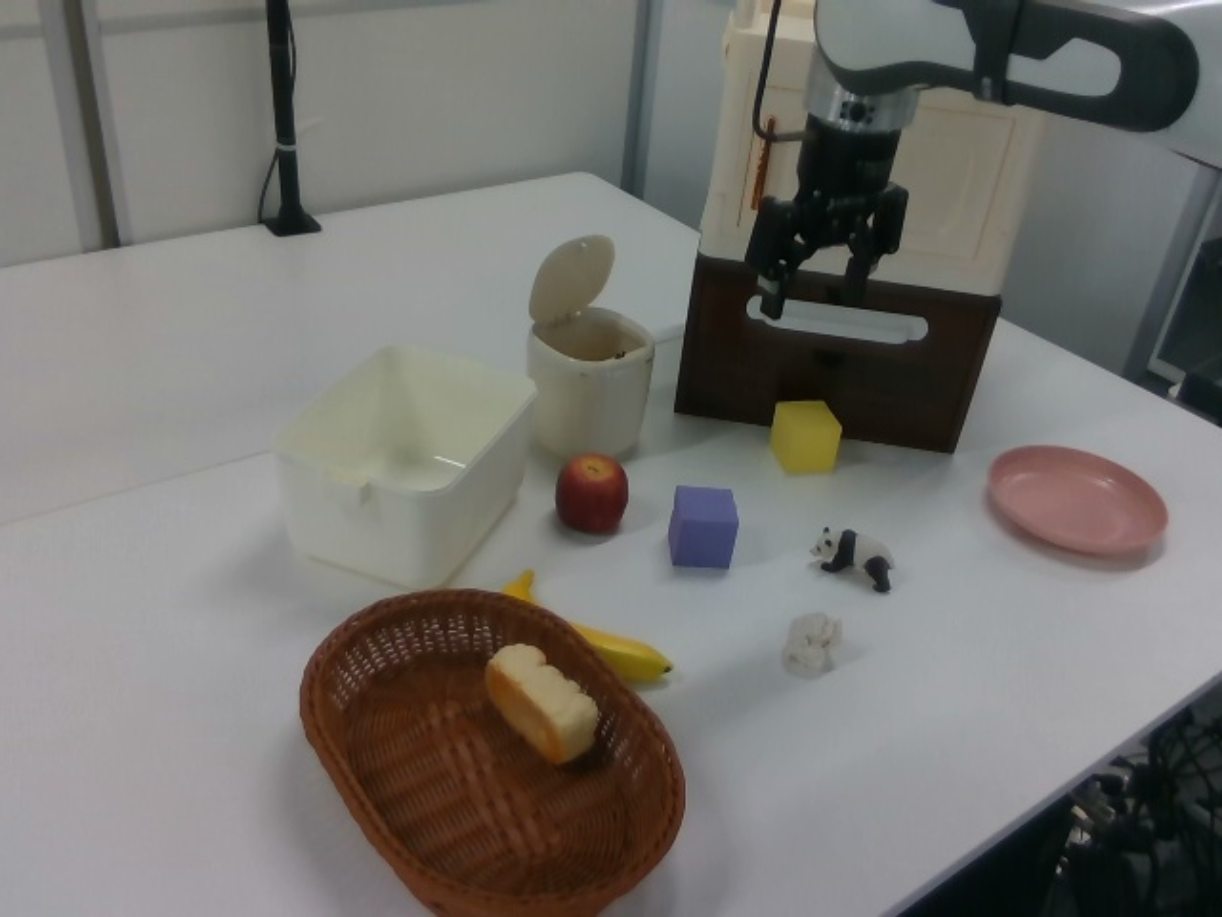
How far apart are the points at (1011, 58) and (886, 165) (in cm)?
24.4
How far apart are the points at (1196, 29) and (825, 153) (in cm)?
32.6
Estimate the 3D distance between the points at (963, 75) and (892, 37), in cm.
5.3
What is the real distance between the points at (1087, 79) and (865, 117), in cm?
24.7
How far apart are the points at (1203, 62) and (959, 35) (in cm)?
13.8
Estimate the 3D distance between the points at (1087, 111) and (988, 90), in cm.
6.2
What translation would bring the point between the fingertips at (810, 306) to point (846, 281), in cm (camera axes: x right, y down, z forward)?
3.5, -2.4, 1.7
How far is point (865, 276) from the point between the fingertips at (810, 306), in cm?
5.5
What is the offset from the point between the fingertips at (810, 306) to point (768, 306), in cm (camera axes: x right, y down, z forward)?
-4.2, 0.5, -3.8
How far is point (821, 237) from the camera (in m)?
0.950
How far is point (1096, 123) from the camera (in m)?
0.661
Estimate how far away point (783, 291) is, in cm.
97.0
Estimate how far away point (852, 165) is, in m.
0.905
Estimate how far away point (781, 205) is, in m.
0.923
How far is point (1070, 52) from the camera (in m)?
0.648
